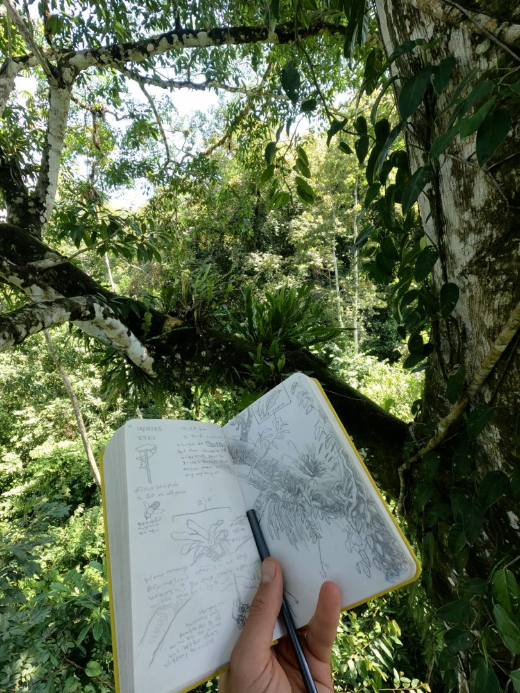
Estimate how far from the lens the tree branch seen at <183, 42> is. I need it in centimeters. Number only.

312.6

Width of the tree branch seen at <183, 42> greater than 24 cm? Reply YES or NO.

NO

